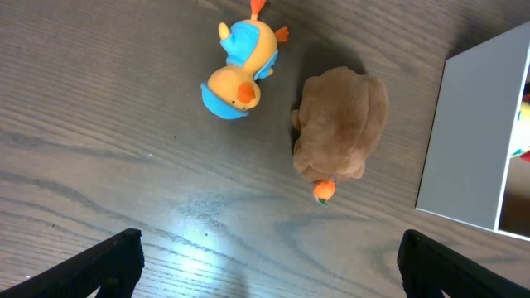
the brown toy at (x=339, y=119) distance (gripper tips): 15.4 centimeters.
